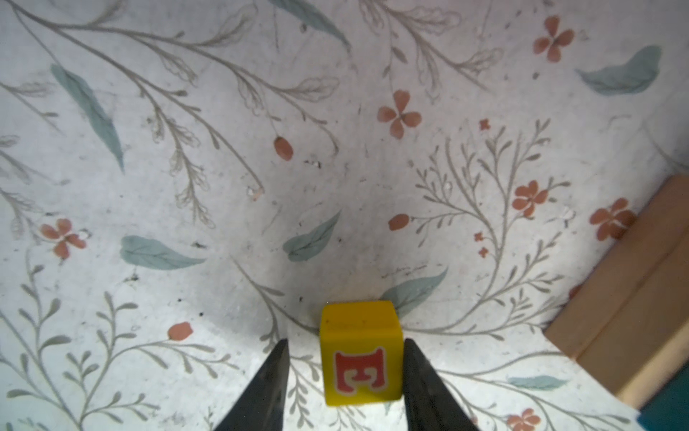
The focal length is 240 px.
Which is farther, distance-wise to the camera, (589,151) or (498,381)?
(498,381)

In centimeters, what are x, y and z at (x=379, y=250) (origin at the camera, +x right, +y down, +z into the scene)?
(1.4, 1.3, 9.6)

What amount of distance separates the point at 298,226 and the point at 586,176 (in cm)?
11.0

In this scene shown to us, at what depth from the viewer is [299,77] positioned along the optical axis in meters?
0.081

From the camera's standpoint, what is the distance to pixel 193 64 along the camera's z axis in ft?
0.261

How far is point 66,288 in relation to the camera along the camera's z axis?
97mm

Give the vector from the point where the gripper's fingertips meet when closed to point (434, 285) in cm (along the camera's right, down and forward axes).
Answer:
(3.8, -2.4, 0.6)

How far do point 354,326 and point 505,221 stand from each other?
0.069m

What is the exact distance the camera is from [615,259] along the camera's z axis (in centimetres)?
9.5

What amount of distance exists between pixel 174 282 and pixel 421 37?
0.407 feet

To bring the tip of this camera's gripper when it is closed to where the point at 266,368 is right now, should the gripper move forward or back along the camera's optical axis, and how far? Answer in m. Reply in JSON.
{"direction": "back", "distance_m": 0.017}

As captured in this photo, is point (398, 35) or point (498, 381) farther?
point (498, 381)

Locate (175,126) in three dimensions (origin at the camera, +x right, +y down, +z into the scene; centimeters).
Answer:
(-5.9, -2.9, 8.4)

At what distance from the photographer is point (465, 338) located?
0.348 ft

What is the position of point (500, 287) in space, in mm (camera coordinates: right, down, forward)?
(65, 28, 101)

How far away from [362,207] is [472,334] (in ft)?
0.237

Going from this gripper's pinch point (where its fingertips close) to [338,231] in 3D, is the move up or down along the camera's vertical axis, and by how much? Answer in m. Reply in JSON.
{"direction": "up", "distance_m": 0.045}

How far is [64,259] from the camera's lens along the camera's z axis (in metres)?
0.094

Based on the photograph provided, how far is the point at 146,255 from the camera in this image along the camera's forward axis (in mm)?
94

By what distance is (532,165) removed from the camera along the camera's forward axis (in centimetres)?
8.9

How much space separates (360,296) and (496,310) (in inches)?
2.31

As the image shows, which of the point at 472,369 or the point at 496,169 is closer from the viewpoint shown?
the point at 496,169

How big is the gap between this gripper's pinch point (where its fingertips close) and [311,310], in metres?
0.020

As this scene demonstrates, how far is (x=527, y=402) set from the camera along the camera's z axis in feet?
0.377

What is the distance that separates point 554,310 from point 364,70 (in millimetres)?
120
